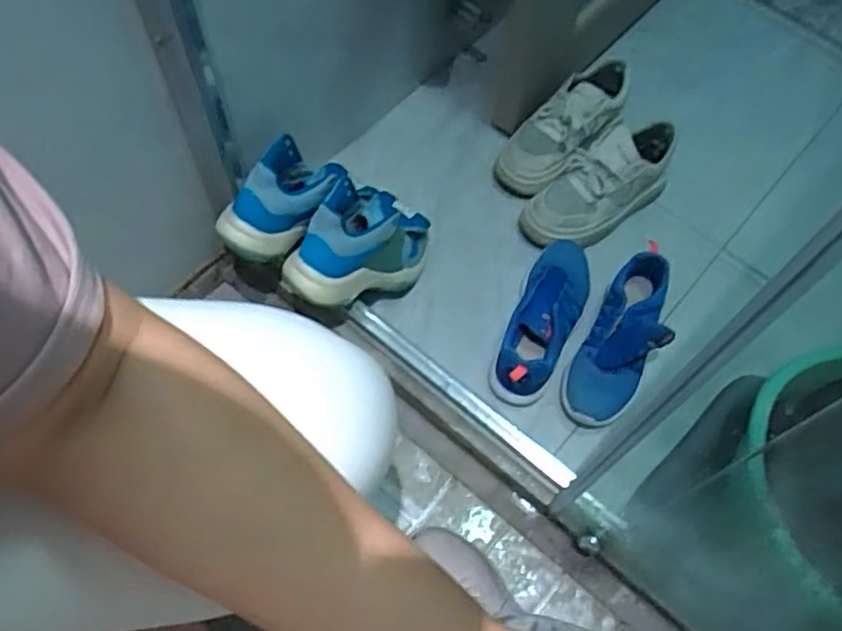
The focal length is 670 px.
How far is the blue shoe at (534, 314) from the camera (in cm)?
96.4
